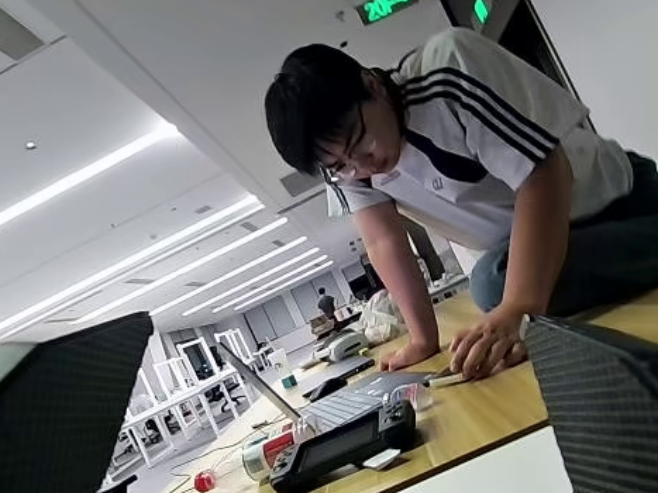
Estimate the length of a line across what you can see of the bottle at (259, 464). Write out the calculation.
Physical size ≈ 5.6 cm
Opposite edges: (250, 442), (265, 477)
Size in pixels = √((265 - 250)² + (477 - 442)²) = 38 px
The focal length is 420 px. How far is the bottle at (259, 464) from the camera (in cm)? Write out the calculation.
Depth = focal length · physical size / size in pixels = 420 · 5.6 / 38 = 61.9 cm
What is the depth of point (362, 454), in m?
0.520
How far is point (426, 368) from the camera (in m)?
0.885
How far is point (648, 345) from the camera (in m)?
0.060
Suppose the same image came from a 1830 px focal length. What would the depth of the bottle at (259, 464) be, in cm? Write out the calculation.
Depth = focal length · physical size / size in pixels = 1830 · 5.6 / 38 = 269.7 cm
